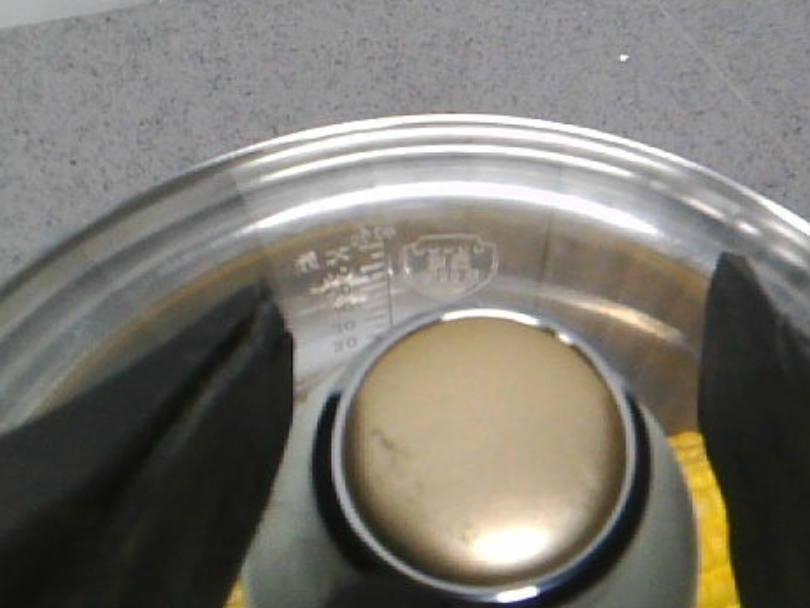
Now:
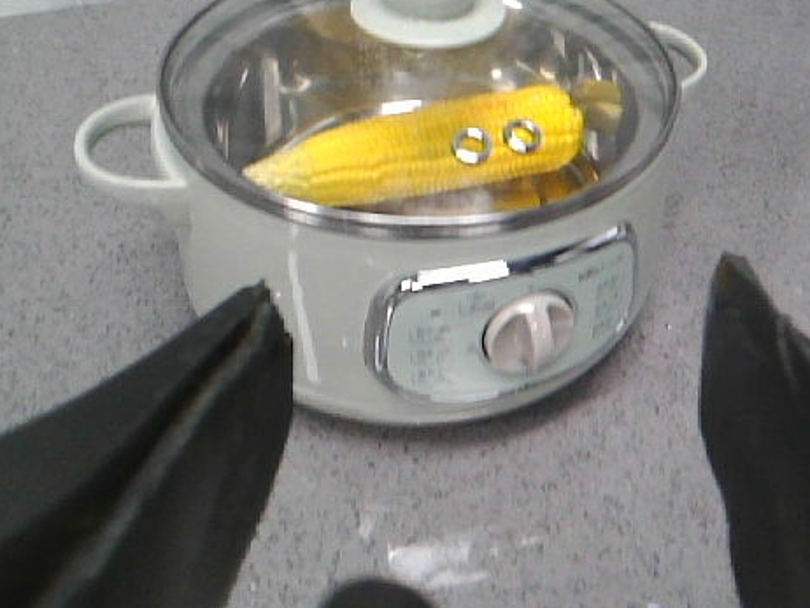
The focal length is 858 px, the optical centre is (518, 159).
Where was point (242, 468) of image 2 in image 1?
on the gripper
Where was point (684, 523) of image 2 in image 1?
out of view
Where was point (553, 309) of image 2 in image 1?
out of view
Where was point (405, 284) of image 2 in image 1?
out of view
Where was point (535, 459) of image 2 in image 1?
out of view
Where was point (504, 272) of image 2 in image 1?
out of view
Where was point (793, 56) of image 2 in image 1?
out of view
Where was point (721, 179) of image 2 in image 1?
out of view
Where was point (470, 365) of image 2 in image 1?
out of view
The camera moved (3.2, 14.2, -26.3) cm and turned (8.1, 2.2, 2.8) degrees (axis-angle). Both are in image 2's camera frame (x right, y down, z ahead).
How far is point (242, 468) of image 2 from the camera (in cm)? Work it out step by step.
Match in image 1: it moves with the camera, so can't triangulate
Depth ~ 9.6 cm
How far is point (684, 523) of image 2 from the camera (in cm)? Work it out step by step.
Match in image 1: out of view, so can't triangulate
Depth ~ 37.6 cm
